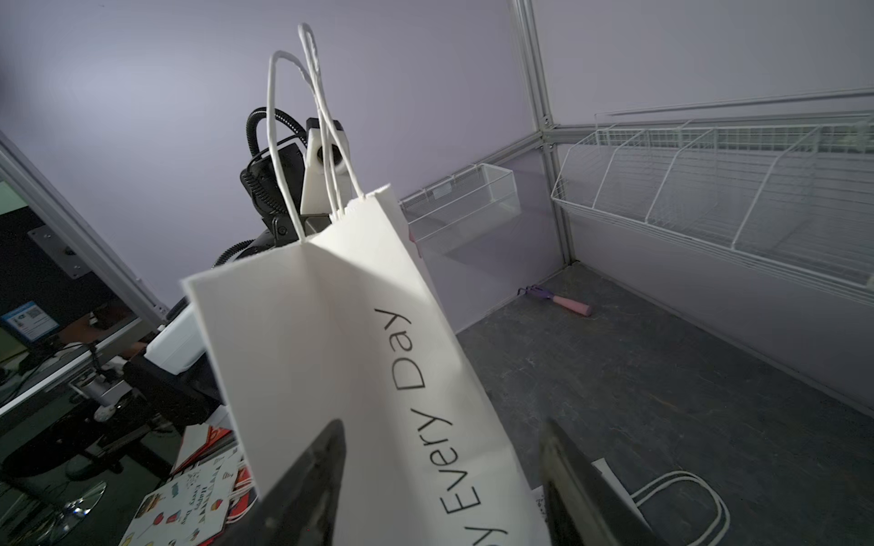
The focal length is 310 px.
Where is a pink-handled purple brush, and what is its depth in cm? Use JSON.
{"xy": [535, 290], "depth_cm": 89.5}
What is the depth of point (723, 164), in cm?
47.8
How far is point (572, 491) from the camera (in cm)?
6.6
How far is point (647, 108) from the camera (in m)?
0.561
